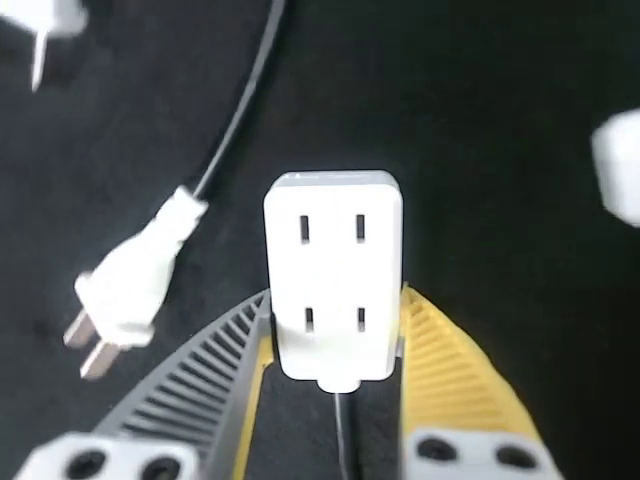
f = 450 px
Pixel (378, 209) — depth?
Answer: Somewhere near 9.7 centimeters.
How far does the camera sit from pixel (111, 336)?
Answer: The camera is 11.3 centimeters from pixel (111, 336).
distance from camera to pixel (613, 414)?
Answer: Its depth is about 12.6 centimeters.
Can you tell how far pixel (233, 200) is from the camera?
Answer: It's 11.7 centimeters away.
